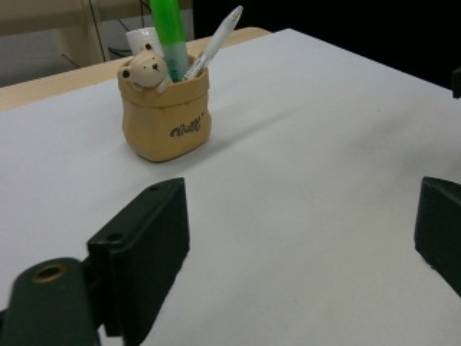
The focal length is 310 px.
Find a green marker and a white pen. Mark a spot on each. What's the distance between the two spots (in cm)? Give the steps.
Green marker: at (167, 32), depth ≈ 28.0 cm
White pen: at (215, 38), depth ≈ 28.1 cm
Offset in the image plane ≈ 4.3 cm
Depth offset = 28.1 − 28.0 = 0.1 cm
Total distance = √(offset in the image plane² + depth offset²) = √(4.3² + 0.1²) = 4.3 cm
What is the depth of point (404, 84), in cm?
50.1
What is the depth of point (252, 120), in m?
0.374
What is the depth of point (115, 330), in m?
0.068
